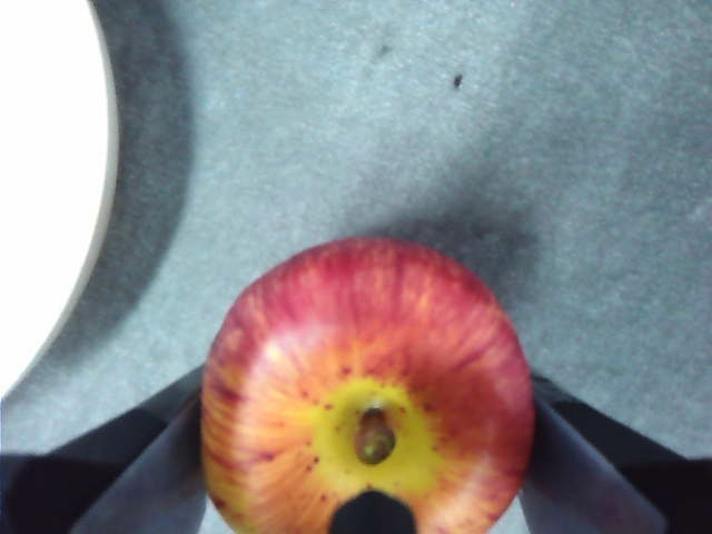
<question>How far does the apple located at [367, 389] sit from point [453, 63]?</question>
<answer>about 10.6 centimeters</answer>
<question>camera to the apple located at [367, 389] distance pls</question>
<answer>about 9.5 centimeters</answer>
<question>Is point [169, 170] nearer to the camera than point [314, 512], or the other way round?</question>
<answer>point [314, 512]</answer>
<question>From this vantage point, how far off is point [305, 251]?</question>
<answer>about 10.8 centimeters</answer>
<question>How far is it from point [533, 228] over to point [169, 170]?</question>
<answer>about 11.4 centimeters</answer>
